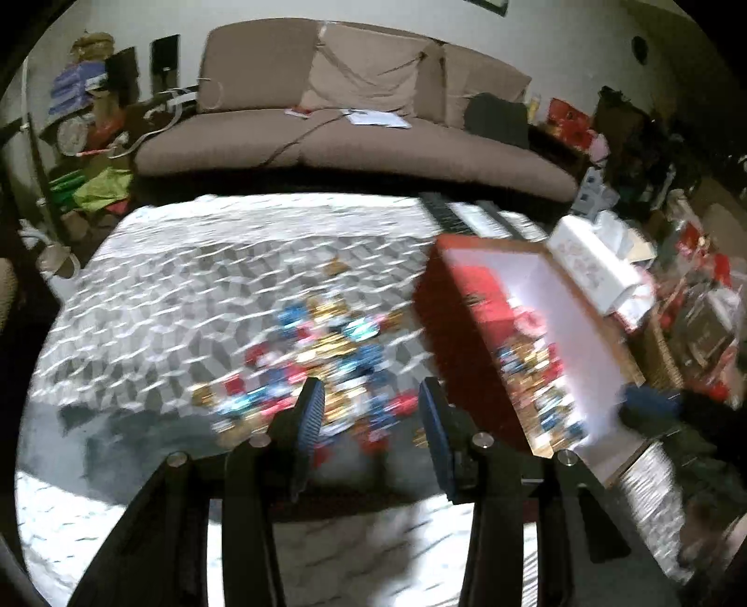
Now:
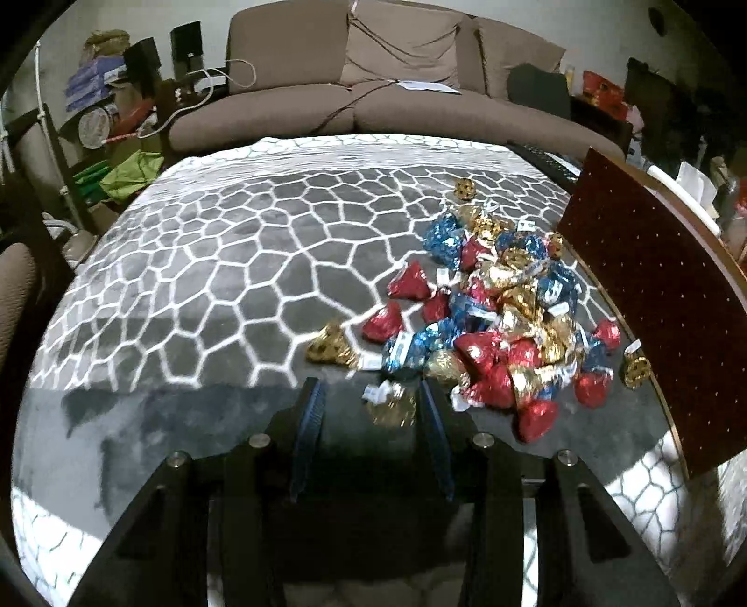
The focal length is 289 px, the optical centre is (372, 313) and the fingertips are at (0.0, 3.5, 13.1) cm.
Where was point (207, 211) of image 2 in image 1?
[148, 277]
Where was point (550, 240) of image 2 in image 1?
[389, 316]
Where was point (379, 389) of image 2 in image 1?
[220, 425]
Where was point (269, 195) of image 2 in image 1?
[188, 268]
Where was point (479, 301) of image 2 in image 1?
[288, 376]
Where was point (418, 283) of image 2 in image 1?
[262, 357]
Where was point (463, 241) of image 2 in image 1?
[304, 322]
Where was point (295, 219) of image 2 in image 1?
[201, 295]
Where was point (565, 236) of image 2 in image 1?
[415, 307]
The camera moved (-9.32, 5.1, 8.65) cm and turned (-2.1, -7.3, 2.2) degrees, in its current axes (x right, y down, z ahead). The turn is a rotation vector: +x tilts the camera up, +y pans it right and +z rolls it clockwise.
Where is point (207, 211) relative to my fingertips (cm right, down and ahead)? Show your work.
In image 1: (148, 277)
Lens distortion: too large to triangulate
Depth by eye: about 23.0 cm
Right of the camera: about -15.8 cm
Down from the camera: about -9.7 cm
From the fingertips = (right, down, depth) - fingertips = (-15.8, -9.7, 23.0) - (0.0, 3.5, 13.1) = (-15.8, -13.2, 9.9) cm
Between the fingers? no
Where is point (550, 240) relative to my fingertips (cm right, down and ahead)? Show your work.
In image 1: (389, 316)
Lens distortion: too large to triangulate
Depth by eye: about 19.6 cm
Right of the camera: about 14.3 cm
Down from the camera: about -5.9 cm
From the fingertips = (right, down, depth) - fingertips = (14.3, -5.9, 19.6) - (0.0, 3.5, 13.1) = (14.3, -9.4, 6.5) cm
Between the fingers? no
